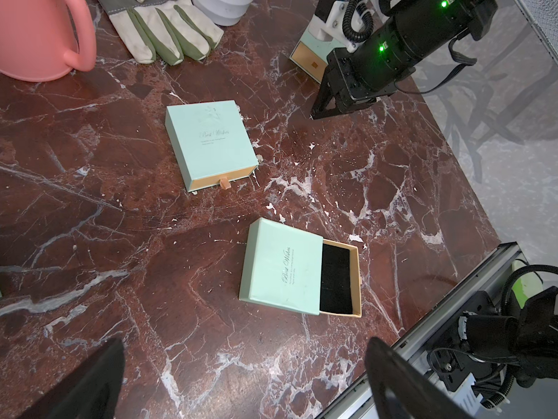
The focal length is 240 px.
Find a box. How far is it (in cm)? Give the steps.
Position in the image: (301, 274)
Edge pixels: (296, 311), (313, 233)
Apparent size = sqrt((313 - 296)^2 + (311 - 233)^2) = 80 px
Actual size: about 9.3 cm
Depth = focal length * actual size / apparent size = 240 * 9.3 / 80 = 27.9 cm
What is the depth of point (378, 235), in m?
0.407
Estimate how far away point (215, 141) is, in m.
0.299
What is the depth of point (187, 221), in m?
0.295
